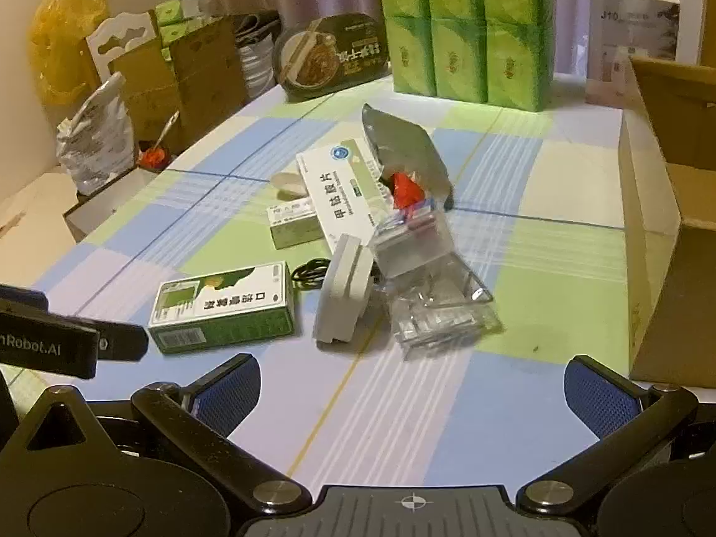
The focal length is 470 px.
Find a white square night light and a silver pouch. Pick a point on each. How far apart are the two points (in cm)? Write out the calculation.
White square night light: at (343, 293), depth ≈ 29.7 cm
Silver pouch: at (408, 147), depth ≈ 45.6 cm
Gap across the image ≈ 13.5 cm
Depth gap = 45.6 - 29.7 = 15.9 cm
Distance = sqrt(gap across the image^2 + depth gap^2) = sqrt(13.5^2 + 15.9^2) = 20.9 cm
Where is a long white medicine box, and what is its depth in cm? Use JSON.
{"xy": [346, 197], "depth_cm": 41.3}
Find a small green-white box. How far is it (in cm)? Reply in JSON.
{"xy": [291, 223], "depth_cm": 42.5}
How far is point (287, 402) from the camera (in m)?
0.294
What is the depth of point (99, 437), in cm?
6.1
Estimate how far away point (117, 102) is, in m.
1.075
